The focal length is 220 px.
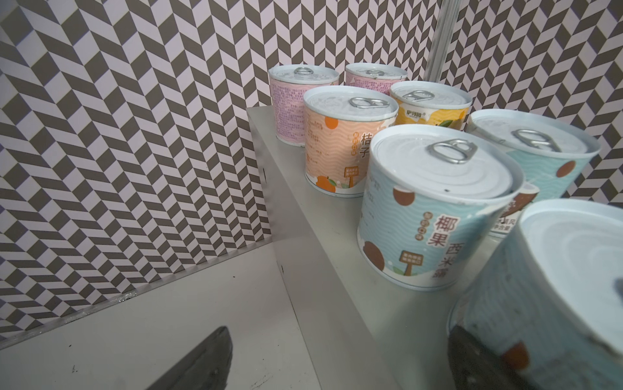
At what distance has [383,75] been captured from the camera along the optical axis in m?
0.251

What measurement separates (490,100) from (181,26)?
2.103 feet

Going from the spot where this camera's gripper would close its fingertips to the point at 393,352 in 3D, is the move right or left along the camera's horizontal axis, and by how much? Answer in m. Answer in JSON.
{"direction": "right", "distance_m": 0.027}

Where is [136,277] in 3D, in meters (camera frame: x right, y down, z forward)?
(-0.455, 0.136, 0.492)

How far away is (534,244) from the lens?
7.4 cm

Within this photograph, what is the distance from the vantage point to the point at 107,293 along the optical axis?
0.476m

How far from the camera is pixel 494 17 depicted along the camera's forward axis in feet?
1.565

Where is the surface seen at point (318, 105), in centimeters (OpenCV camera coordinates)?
(-1.2, -7.5, 16.1)

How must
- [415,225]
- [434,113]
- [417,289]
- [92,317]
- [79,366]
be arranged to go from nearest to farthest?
[415,225], [417,289], [434,113], [79,366], [92,317]

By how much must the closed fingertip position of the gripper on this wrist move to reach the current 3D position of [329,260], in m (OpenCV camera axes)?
(-0.003, -0.022, 0.046)

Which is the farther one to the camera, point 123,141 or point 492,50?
point 492,50

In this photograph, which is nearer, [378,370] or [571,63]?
[378,370]

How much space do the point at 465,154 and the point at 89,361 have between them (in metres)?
0.643

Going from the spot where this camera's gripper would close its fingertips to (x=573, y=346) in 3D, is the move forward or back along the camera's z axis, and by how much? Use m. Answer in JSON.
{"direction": "back", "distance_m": 0.040}

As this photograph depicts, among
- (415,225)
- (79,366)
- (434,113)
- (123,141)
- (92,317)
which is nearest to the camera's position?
(415,225)

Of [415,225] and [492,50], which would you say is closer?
[415,225]

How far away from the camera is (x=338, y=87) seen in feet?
0.642

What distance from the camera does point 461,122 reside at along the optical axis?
0.197m

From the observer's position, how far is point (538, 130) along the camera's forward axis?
0.500 ft

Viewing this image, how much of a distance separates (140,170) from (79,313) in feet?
1.073

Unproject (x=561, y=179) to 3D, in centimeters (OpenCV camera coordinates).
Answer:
(13.8, -2.1, 13.3)

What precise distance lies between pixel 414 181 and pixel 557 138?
125 mm

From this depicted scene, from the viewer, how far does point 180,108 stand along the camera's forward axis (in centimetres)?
37.4

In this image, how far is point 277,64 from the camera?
16.40 inches

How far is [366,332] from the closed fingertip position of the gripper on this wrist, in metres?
0.027

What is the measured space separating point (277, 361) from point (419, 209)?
42.3 cm

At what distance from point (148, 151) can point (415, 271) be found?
47.7 centimetres
